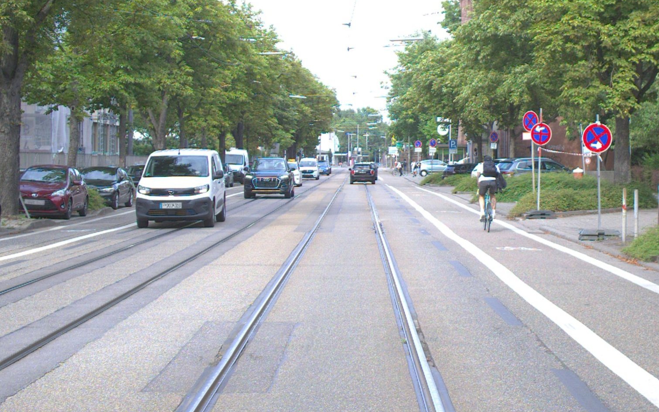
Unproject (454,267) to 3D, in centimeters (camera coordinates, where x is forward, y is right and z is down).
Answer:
(2167, 182, 88)

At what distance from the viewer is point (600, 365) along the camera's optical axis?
1140 cm

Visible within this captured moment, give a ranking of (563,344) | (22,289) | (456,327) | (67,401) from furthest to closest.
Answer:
1. (22,289)
2. (456,327)
3. (563,344)
4. (67,401)

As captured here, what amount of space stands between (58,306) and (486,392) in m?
6.80

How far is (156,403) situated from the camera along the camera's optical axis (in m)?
9.27

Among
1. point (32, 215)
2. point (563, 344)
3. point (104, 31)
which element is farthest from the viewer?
point (104, 31)

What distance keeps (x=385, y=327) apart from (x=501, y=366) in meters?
2.59

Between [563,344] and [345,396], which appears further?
[563,344]

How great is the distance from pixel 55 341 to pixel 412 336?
120 inches

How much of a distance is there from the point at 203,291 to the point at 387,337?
15.7 feet

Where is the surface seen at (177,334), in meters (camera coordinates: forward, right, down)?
(12.93, -1.31, 1.10)

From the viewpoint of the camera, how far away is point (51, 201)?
41331mm

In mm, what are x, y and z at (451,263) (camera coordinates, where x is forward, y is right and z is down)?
(22223, 1812, 848)

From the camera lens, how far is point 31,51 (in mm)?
37922

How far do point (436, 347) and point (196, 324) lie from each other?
2497 mm

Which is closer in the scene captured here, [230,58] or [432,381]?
[432,381]

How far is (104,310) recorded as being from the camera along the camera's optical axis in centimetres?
1508

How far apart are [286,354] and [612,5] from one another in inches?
1230

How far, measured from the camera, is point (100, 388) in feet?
32.7

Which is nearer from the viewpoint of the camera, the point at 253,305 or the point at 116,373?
the point at 116,373

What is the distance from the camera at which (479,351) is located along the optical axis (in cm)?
1187

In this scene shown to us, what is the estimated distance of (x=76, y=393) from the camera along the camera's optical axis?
9.66 m

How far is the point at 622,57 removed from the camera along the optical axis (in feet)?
136
